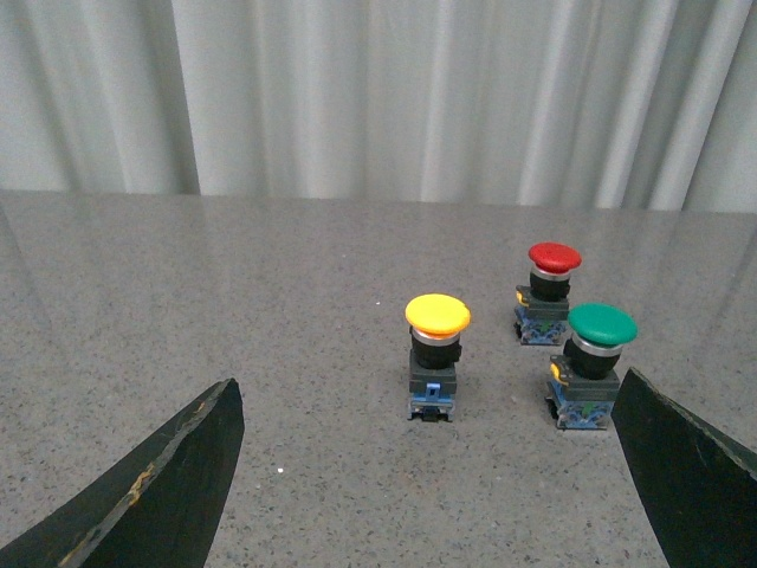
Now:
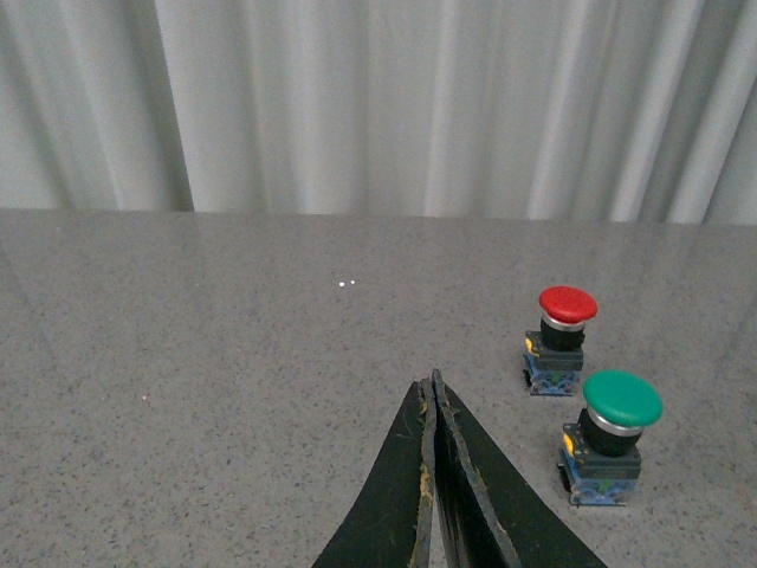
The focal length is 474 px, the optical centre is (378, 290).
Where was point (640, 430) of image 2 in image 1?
[618, 350]
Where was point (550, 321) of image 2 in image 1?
[539, 272]
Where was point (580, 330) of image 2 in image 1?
[565, 280]
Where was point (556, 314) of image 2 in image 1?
[544, 264]
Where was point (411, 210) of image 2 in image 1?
[407, 195]
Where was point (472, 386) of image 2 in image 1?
[467, 337]
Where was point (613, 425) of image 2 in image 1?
[595, 346]
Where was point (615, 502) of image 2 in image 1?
[597, 426]
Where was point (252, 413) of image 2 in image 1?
[263, 357]
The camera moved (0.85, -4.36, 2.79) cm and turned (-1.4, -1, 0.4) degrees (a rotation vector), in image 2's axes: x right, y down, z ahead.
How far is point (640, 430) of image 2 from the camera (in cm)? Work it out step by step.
Same point in image 1: (618, 350)
Lens distortion: small
Without the rotation = (618, 350) rotated by (1.4, 1, -0.4) degrees = (628, 337)
Shift in y = 337 - 430 = -93 px
Pixels from centre = 337 - 290 = 47 px
Depth = (focal length × move down - pixels from centre × move ahead) / shift = (474 × (-4.36) - 47 × 2.79) / (-93) = (-2066.64 - 131.13) / (-93) = -2197.77 / (-93) = 23.6 cm
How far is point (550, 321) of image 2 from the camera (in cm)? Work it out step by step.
Same point in image 1: (539, 272)
Lens distortion: small
Without the rotation = (539, 272) rotated by (1.4, 1, -0.4) degrees = (548, 259)
Shift in y = 259 - 321 = -62 px
Pixels from centre = 259 - 290 = -31 px
Depth = (focal length × move down - pixels from centre × move ahead) / shift = (474 × (-4.36) - (-31) × 2.79) / (-62) = (-2066.64 - (-86.49)) / (-62) = -1980.15 / (-62) = 31.9 cm
